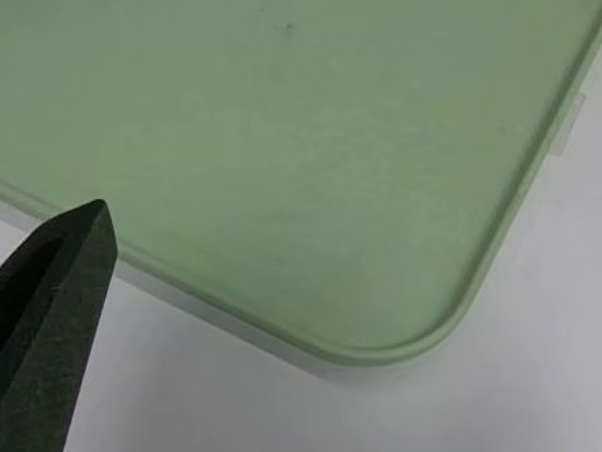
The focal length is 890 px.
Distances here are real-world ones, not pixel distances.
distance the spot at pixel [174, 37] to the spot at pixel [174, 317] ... 0.11 meters
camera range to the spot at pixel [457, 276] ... 0.29 meters
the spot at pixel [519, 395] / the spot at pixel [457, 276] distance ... 0.04 meters
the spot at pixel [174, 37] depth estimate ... 0.34 meters
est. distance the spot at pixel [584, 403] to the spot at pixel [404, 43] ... 0.15 meters
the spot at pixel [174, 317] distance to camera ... 0.28 meters
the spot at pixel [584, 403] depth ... 0.26 meters
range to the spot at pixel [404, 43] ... 0.34 meters
